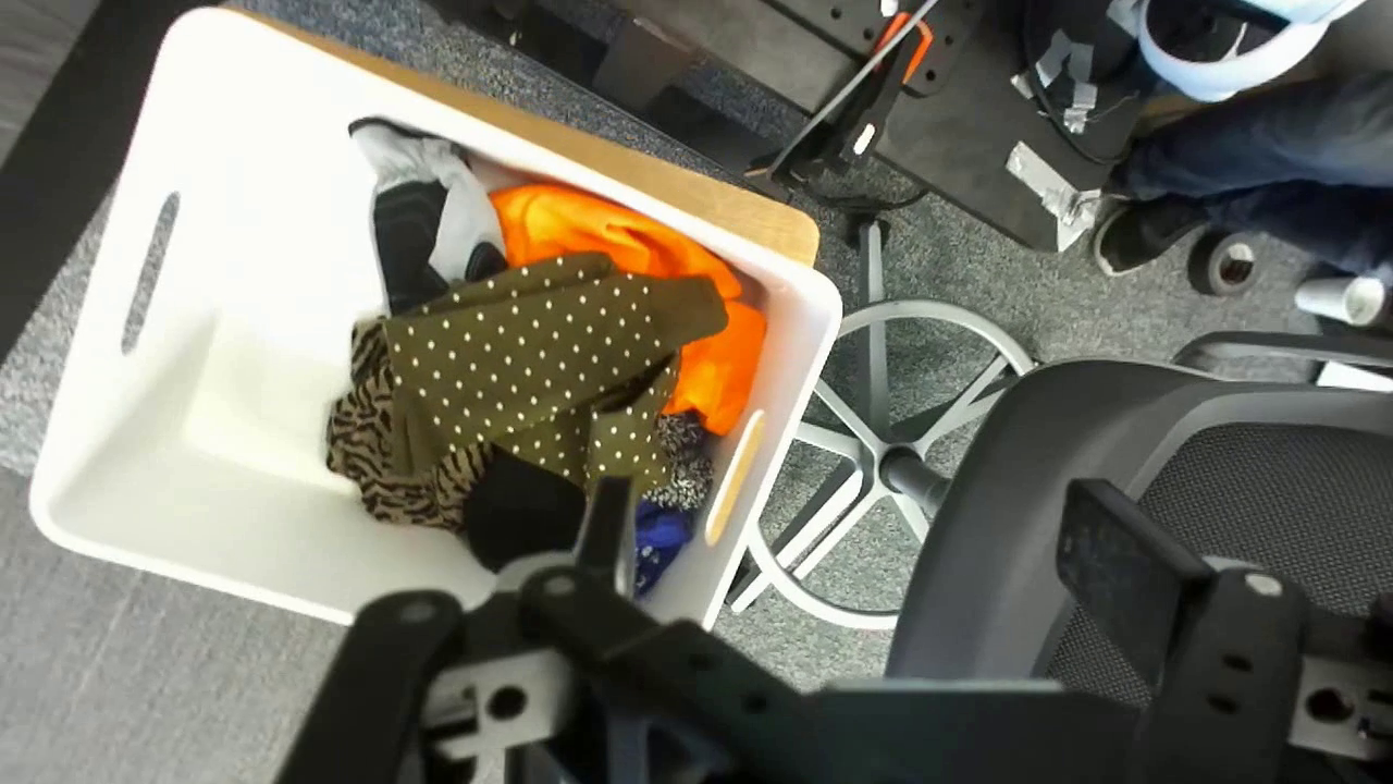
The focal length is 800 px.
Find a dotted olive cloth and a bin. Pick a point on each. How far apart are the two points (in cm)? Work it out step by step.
Dotted olive cloth: at (525, 368), depth ≈ 50.7 cm
Bin: at (186, 488), depth ≈ 51.2 cm
Difference across the image ≈ 23.1 cm
Depth difference = 51.2 − 50.7 = 0.5 cm
Total distance = √(difference across the image² + depth difference²) = √(23.1² + 0.5²) = 23.1 cm
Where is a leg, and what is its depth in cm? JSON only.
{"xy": [1303, 132], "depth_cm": 93.7}
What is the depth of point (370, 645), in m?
0.10
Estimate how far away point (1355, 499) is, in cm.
44.1
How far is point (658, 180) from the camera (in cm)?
56.7
